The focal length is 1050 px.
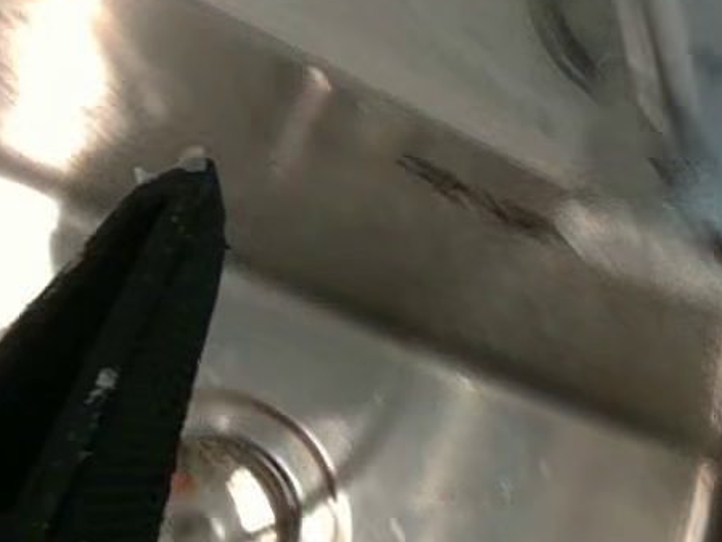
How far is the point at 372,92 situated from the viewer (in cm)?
25.8

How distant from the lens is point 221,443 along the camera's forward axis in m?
0.461

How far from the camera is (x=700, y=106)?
18.5cm

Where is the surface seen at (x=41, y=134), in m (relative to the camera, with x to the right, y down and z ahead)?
(-0.106, -0.047, 0.373)

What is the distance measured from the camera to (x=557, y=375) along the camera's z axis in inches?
18.26

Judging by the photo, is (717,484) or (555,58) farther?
(717,484)

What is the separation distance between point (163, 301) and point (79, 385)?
1.5 centimetres

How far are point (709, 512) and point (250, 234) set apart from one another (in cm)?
27.1

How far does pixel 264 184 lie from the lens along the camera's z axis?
35.0 cm

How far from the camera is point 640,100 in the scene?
19.1 cm

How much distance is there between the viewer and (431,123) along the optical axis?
26.3cm

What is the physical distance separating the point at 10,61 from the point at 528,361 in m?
0.245

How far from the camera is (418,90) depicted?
0.257 m

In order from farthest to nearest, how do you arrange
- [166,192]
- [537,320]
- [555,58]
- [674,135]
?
[537,320] → [555,58] → [674,135] → [166,192]

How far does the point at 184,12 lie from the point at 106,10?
0.025 m

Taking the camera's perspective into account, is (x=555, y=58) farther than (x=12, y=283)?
No

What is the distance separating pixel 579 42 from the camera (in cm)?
26.2

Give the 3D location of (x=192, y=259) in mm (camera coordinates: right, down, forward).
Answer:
(-17, -1, 110)

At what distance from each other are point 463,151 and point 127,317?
185 millimetres

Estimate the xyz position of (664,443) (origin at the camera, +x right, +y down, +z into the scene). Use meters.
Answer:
(0.152, 0.086, 0.507)

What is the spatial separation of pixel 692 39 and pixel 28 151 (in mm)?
279

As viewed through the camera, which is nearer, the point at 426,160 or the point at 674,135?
the point at 674,135

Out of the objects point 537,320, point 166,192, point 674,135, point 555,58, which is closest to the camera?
point 166,192
